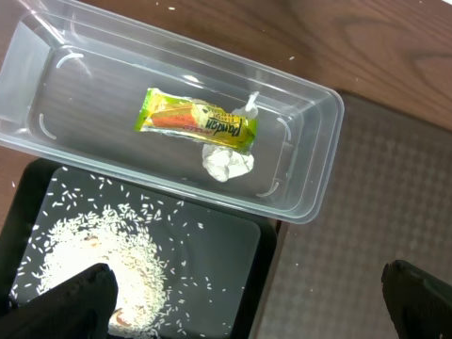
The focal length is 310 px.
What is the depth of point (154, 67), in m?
0.36
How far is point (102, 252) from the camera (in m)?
0.34
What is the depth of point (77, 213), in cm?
34.3
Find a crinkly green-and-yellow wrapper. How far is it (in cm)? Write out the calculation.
Location: (174, 116)
Edge pixels: (141, 108), (255, 132)
Span in the image = √((255 − 141)² + (132 − 108)²) = 116 px
True span ≈ 13.2 cm
Depth = focal length × true span / span in the image = 310 × 13.2 / 116 = 35.3 cm
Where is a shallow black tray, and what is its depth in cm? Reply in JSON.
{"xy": [237, 236], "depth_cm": 37.5}
